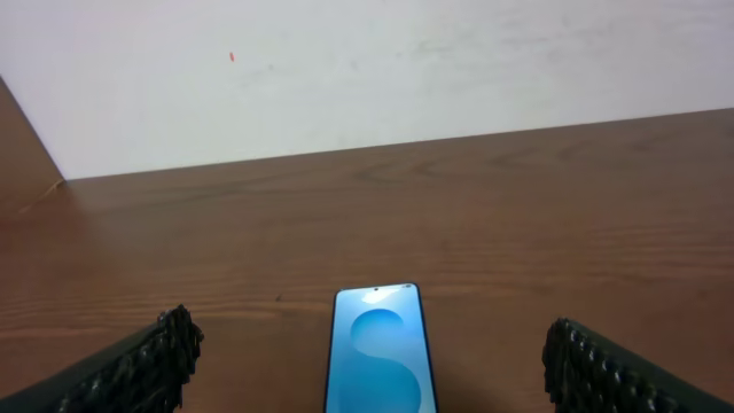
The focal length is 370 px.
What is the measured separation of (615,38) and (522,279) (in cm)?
43.1

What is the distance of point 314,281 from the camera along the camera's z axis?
14.14 inches

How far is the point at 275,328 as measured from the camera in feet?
1.037

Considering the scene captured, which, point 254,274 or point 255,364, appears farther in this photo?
point 254,274

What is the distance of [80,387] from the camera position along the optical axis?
62mm

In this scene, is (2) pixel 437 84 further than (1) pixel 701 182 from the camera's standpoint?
Yes

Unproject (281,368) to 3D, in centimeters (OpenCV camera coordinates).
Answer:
(-6.7, 12.3, 28.2)

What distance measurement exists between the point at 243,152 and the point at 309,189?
0.573ft

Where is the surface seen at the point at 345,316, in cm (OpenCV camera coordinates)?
(-2.0, 9.0, 30.8)

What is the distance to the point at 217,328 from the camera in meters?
0.322

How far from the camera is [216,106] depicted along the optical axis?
0.578 m

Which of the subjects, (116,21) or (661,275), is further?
(116,21)

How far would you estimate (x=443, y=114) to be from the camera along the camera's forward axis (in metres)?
0.589

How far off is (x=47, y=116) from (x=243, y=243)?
44.1 centimetres

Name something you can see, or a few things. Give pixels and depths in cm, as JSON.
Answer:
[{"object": "pale wall", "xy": [344, 68], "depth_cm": 55.0}]

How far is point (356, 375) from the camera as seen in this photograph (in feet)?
0.857

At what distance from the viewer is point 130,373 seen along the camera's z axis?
0.075 metres

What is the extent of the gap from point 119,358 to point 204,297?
0.312 m
